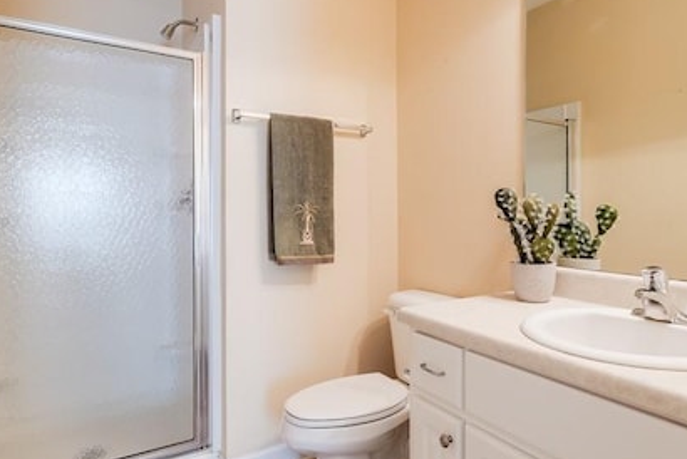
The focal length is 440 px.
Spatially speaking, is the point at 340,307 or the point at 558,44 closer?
the point at 558,44

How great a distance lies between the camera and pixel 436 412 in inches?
45.0

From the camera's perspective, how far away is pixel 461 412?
3.47 ft

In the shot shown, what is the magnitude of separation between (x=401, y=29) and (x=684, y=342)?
1.80 meters

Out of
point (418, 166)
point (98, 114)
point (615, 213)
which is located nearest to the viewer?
point (615, 213)

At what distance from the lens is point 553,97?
56.2 inches

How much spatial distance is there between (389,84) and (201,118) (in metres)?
0.90

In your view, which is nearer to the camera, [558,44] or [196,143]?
[558,44]

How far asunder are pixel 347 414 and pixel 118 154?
1295 mm

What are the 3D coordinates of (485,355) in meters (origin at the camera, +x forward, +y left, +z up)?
(0.99, -0.33, -0.29)

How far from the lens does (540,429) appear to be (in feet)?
2.79

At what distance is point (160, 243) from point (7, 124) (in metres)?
0.63

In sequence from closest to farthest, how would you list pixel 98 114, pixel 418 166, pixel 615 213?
pixel 615 213, pixel 98 114, pixel 418 166

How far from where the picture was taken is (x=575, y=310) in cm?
115

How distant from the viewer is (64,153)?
168 centimetres

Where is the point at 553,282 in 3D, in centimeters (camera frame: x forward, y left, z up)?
(133, -67, -17)

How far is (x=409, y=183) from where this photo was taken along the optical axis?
2094 millimetres

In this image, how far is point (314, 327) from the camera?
1946 millimetres

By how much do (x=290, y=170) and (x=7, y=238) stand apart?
3.28 feet

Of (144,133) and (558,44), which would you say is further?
(144,133)

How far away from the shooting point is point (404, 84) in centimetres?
211

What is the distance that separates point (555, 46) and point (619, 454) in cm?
126

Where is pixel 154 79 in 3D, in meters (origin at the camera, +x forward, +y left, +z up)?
(1.82, 0.75, 0.60)
